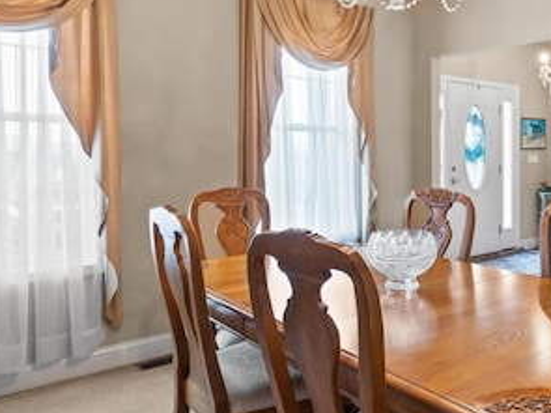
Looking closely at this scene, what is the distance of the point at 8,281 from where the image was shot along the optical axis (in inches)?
125

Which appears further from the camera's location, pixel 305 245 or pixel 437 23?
pixel 437 23

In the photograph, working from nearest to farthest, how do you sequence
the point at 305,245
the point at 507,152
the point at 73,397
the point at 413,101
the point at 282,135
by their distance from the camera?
the point at 305,245
the point at 73,397
the point at 282,135
the point at 413,101
the point at 507,152

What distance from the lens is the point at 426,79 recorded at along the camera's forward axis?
4.53 metres

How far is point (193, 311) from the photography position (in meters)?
1.73

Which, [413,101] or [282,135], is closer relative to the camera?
[282,135]

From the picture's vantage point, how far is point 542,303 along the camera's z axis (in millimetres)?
1618

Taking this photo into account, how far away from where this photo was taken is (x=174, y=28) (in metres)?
3.58

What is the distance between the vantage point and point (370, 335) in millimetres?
978

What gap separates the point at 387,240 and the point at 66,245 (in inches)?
81.0

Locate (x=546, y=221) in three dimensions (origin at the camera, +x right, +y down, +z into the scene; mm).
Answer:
(1070, 64, 2048)

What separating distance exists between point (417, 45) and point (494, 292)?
3.30 metres

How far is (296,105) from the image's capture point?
4.00m

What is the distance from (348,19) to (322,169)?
1.15 m

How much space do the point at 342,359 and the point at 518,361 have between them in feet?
1.28

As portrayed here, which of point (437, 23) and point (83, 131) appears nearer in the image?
point (83, 131)

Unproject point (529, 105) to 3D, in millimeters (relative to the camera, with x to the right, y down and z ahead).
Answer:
(3062, -1209, 6193)

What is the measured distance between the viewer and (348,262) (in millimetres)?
976

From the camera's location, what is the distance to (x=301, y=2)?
3.86m

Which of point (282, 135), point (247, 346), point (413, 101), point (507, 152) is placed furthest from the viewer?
point (507, 152)

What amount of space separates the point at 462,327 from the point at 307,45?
2854 millimetres

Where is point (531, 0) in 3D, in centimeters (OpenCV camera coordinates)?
(180, -145, 356)

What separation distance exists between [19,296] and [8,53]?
1.23 metres
